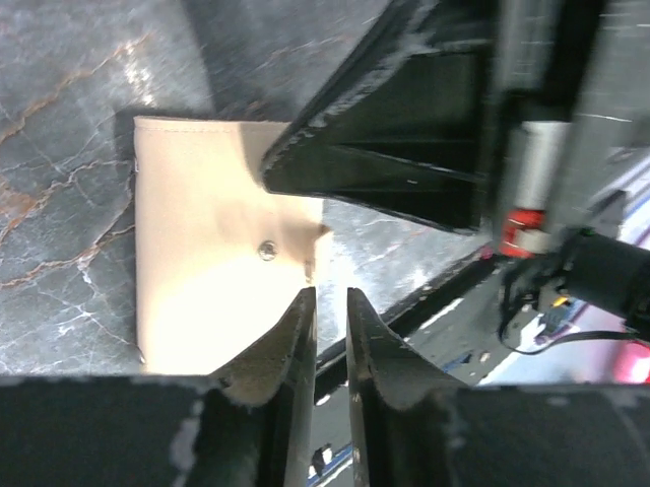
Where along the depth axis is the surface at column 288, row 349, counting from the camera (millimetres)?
94 mm
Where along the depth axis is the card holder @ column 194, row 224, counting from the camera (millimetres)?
165 mm
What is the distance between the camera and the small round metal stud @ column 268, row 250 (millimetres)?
188 mm
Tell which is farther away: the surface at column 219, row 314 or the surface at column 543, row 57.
the surface at column 219, row 314
